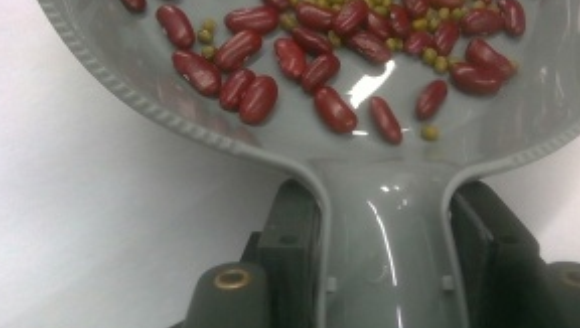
I'd like the distance from the camera to point (61, 280). (in centimeters) No need to be exact. Reply in plain English. -> The distance from the camera to point (61, 280) comes out to 15 cm.
i need the depth for point (413, 141)
(in centimeters) No need to be exact. Reply in plain English. -> Point (413, 141) is at a depth of 17 cm.
In terms of depth, which comes first from the camera: point (13, 157) or point (524, 296)? Reply in plain English. -> Weighing point (13, 157) against point (524, 296) for camera distance, the nearer is point (524, 296).
